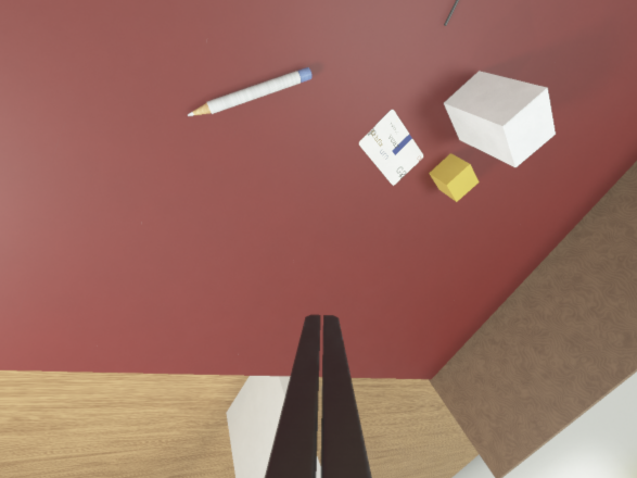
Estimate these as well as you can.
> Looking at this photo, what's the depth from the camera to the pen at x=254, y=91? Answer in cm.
Approx. 31.3 centimeters
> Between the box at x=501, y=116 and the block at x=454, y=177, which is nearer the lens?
The box
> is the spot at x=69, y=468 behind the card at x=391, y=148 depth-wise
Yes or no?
Yes
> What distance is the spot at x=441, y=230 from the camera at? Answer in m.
Approx. 0.530 meters
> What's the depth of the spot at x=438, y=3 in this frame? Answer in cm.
Approx. 33.6 centimeters
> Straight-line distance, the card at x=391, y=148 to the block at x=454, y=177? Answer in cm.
Approx. 9.1 centimeters
